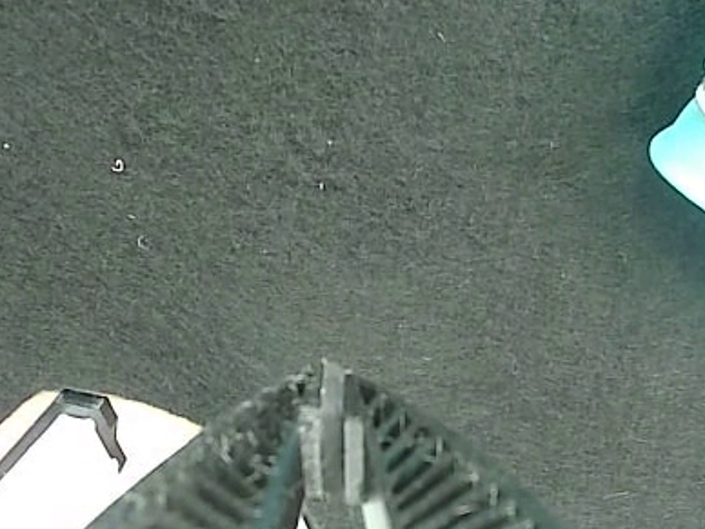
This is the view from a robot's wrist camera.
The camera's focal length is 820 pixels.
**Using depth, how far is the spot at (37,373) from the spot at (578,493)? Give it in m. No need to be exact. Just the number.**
0.17

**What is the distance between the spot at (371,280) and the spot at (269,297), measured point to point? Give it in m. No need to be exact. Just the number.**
0.03

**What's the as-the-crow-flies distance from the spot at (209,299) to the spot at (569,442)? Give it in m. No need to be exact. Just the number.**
0.12

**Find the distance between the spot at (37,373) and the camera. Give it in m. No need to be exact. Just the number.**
0.25

